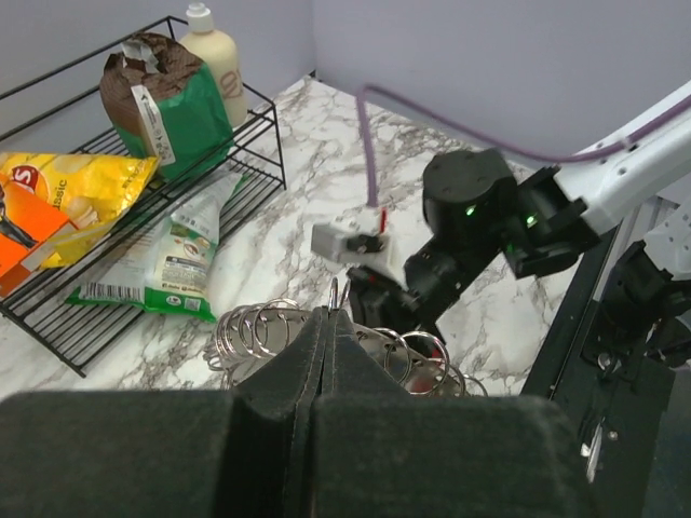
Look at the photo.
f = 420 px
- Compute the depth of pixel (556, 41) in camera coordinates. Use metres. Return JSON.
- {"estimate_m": 0.701}
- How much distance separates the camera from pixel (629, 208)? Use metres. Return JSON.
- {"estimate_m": 0.350}
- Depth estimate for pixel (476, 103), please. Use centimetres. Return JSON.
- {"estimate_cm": 85.0}
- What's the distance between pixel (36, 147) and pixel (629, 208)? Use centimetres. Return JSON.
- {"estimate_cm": 70.5}
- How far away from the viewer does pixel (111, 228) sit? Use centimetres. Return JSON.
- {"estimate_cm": 49.6}
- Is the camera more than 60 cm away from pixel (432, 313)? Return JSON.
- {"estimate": false}
